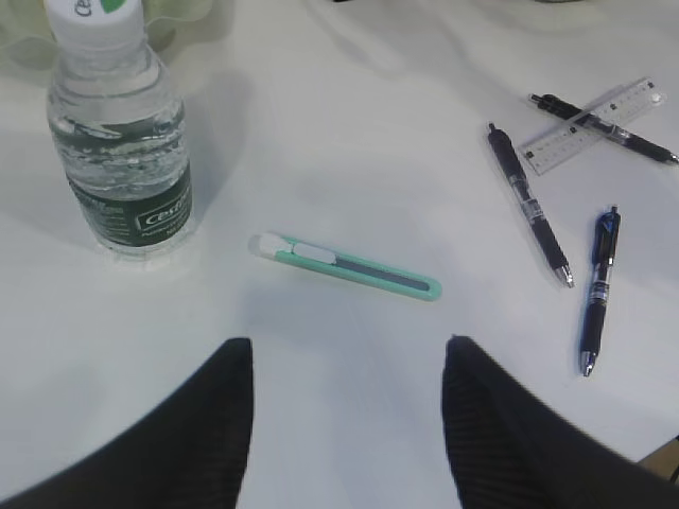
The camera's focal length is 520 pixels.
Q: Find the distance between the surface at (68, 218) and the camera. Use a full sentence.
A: The camera is separated from the surface at (68, 218) by 32.7 cm.
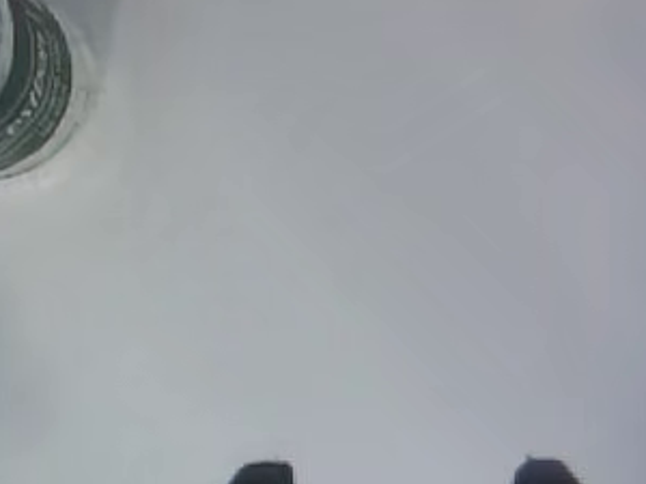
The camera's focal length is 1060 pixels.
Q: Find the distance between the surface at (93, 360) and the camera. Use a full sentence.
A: The camera is separated from the surface at (93, 360) by 35.5 cm.
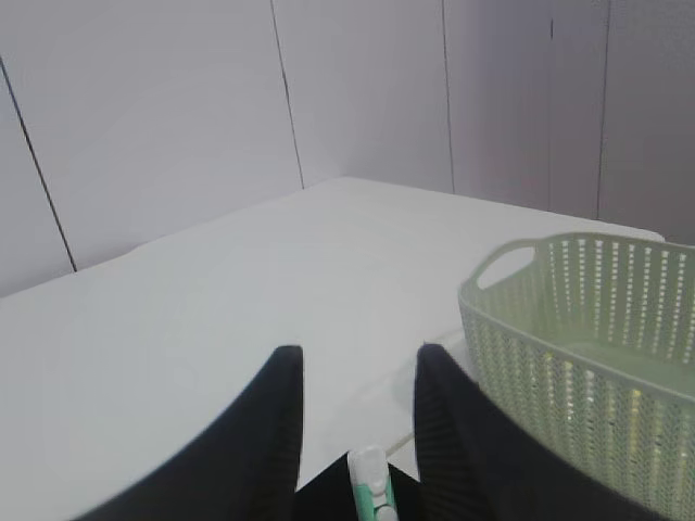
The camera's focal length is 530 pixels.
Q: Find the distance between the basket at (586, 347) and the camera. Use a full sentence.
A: The camera is separated from the basket at (586, 347) by 42.9 cm.
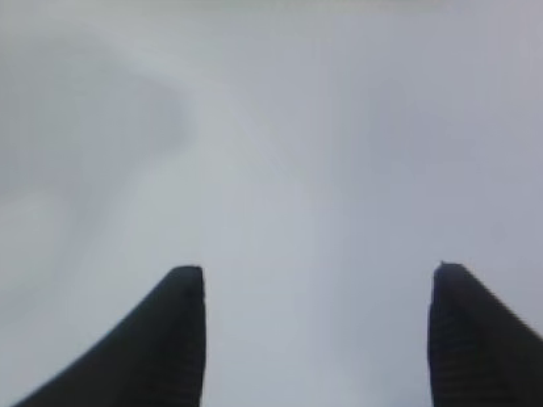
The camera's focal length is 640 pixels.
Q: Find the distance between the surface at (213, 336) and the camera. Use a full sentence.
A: The camera is separated from the surface at (213, 336) by 25.8 cm.
